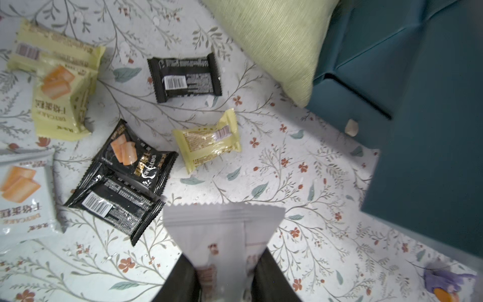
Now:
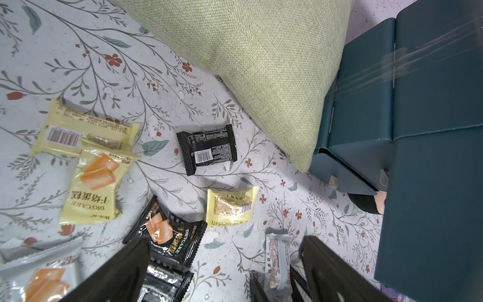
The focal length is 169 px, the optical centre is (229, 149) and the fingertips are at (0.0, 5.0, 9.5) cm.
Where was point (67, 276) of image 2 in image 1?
[38, 177]
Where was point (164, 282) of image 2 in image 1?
[130, 202]
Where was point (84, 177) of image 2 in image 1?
[44, 86]
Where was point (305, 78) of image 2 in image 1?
out of view
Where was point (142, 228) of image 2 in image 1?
[109, 148]
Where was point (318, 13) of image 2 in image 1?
out of view
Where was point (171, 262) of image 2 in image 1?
[139, 186]
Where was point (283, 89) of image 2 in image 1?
out of view
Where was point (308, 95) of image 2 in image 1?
out of view
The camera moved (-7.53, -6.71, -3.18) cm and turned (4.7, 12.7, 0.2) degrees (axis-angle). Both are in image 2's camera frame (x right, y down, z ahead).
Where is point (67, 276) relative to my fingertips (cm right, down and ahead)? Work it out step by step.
Same point in image 1: (38, 177)
Lens distortion: small
Corrected for the turn = (38, 177) rotated by (-4.7, -12.7, -0.2) degrees = (-85, 206)
Shift in x = -85 − 67 = -152 px
Pixels from centre = -85 − 229 = -314 px
Depth = (focal length × move right − pixels from centre × move ahead) / shift = (169 × (-7.53) − (-314) × (-3.18)) / (-152) = (-1272.57 − 998.52) / (-152) = -2271.09 / (-152) = 14.9 cm
Right of the camera ≈ -14.3 cm
Down from the camera ≈ 10.5 cm
Offset = (right, down, depth) − fingertips = (-14.3, 10.5, 14.9) − (0.0, 5.0, 9.5) = (-14.3, 5.5, 5.4) cm
Would closing now pinch that exact spot? no
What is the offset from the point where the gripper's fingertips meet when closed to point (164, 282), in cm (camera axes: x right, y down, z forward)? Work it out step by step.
Same point in image 1: (130, 202)
Lens distortion: small
Corrected for the turn = (130, 202) rotated by (-4.7, -12.7, -0.2) degrees = (66, 230)
Shift in x = 66 − 164 = -98 px
Pixels from centre = 66 − 229 = -163 px
Depth = (focal length × move right − pixels from centre × move ahead) / shift = (169 × (-7.53) − (-163) × (-3.18)) / (-98) = (-1272.57 − 518.34) / (-98) = -1790.91 / (-98) = 18.3 cm
Right of the camera ≈ -7.0 cm
Down from the camera ≈ 13.5 cm
Offset = (right, down, depth) − fingertips = (-7.0, 13.5, 18.3) − (0.0, 5.0, 9.5) = (-7.0, 8.5, 8.8) cm
Would closing now pinch that exact spot? no
